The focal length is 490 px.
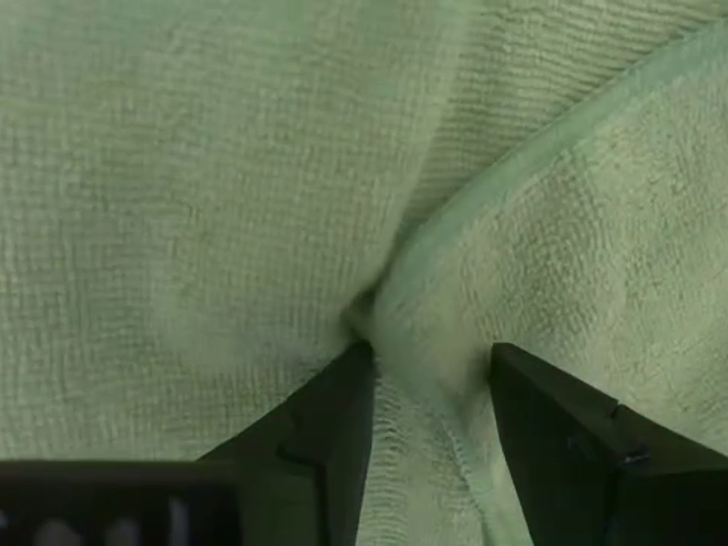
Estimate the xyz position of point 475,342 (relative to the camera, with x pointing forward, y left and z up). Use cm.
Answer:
(10.3, -2.4, -1.5)

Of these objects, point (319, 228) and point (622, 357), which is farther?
point (622, 357)

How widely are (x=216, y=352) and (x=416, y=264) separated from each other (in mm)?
43

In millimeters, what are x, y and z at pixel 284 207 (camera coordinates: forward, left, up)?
(89, 14, 12)

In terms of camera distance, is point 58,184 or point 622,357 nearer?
point 58,184

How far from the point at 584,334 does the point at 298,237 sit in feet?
0.218

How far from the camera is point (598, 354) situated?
11.0 centimetres

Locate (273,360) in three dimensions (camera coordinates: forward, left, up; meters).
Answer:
(0.099, 0.018, -0.017)

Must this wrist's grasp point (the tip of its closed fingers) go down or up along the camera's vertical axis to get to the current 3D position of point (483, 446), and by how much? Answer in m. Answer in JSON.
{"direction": "down", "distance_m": 0.021}

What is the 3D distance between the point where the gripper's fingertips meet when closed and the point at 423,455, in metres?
0.023

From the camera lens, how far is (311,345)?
0.325 feet

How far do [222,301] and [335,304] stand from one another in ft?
0.070

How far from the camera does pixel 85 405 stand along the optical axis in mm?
93

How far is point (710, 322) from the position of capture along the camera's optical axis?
0.115 m

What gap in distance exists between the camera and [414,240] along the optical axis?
9.7 centimetres

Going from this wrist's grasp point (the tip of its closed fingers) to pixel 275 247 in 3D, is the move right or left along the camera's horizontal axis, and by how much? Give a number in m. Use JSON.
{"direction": "left", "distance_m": 0.032}

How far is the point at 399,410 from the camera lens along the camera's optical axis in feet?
0.351

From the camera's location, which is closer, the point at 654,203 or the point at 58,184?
the point at 58,184

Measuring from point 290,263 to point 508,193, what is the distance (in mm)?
45

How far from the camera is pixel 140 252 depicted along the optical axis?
0.089 m

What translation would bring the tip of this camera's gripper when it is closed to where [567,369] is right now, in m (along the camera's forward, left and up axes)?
(0.001, -0.031, -0.003)

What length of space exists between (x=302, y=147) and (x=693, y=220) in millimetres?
88

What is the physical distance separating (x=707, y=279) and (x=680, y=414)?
0.035 meters

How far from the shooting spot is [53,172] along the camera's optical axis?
0.269 feet

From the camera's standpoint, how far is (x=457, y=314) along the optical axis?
0.329 ft
